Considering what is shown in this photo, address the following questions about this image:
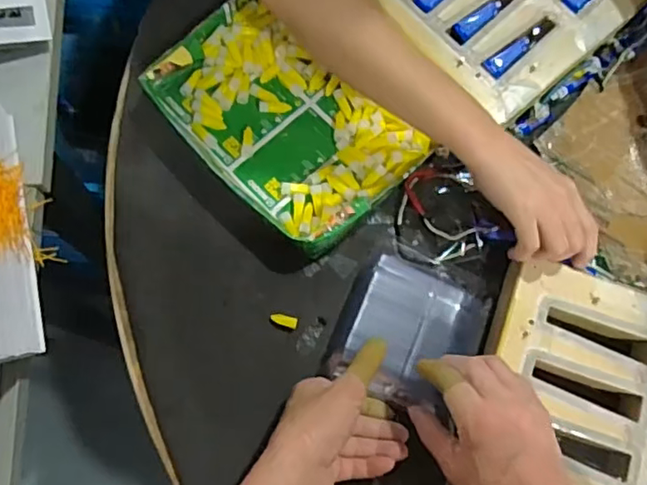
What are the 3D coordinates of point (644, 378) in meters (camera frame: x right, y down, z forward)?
(0.269, 0.115, 0.508)

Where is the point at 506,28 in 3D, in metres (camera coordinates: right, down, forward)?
(0.183, -0.214, 0.593)

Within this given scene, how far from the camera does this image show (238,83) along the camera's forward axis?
587 mm

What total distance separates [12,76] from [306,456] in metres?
0.448

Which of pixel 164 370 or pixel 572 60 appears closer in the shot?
pixel 164 370

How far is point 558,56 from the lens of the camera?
1.925 ft

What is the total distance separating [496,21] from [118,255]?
0.438m

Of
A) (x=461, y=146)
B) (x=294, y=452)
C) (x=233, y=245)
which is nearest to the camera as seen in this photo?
(x=294, y=452)

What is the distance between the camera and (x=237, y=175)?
56.5cm

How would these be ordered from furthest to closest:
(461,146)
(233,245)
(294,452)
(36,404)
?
(36,404) → (233,245) → (461,146) → (294,452)

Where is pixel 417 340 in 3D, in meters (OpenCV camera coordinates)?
(0.081, 0.084, 0.513)

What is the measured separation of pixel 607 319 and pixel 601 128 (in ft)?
0.676

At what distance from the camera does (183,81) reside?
581mm

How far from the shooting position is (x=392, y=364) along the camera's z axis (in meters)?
0.509

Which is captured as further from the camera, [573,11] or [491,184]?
[573,11]

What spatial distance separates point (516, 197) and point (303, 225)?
18.9 cm

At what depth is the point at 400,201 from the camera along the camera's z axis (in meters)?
0.571

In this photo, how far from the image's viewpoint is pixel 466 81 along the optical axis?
0.569 meters

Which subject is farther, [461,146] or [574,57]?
[574,57]

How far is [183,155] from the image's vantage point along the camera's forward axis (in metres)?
0.573

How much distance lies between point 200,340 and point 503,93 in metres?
0.368

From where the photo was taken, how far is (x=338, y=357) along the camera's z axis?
503 mm

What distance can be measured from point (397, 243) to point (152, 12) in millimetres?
357
